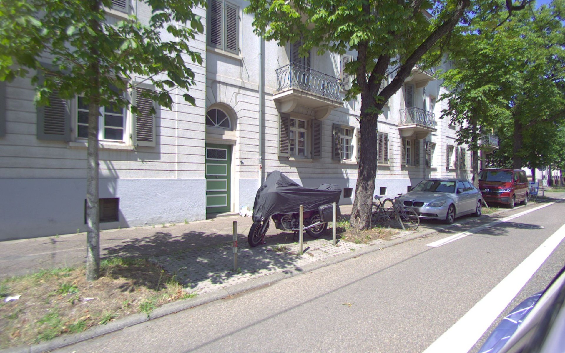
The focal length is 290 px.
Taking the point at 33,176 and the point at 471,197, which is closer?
the point at 33,176

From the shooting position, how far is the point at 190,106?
8784 millimetres

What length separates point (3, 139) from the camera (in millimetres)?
6128

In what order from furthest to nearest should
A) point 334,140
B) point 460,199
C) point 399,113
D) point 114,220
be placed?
point 399,113
point 334,140
point 460,199
point 114,220

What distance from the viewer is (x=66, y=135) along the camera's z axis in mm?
6746

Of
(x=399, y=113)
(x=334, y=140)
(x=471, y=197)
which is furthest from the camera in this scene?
(x=399, y=113)

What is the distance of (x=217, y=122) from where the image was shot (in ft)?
33.1

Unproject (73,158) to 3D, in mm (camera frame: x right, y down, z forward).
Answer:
(-4862, -345, 6922)

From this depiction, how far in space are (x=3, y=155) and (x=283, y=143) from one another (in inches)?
315

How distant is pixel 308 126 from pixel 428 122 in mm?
12105

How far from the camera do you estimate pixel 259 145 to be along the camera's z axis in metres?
10.7

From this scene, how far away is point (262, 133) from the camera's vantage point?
10907 millimetres

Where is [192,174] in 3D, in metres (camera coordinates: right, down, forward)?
(-2.59, 0.04, 8.84)

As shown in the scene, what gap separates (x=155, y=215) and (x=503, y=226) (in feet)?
34.2

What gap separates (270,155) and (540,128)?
2415 cm

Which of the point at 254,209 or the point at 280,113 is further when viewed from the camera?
the point at 280,113

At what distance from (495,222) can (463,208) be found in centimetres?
98

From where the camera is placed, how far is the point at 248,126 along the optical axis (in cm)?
1047

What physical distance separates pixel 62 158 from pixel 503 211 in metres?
16.2

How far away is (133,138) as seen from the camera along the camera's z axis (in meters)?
7.71

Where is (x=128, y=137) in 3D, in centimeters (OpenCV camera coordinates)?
(-397, -91, 772)

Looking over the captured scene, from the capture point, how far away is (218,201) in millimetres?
10126

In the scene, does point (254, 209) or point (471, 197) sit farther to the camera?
point (471, 197)
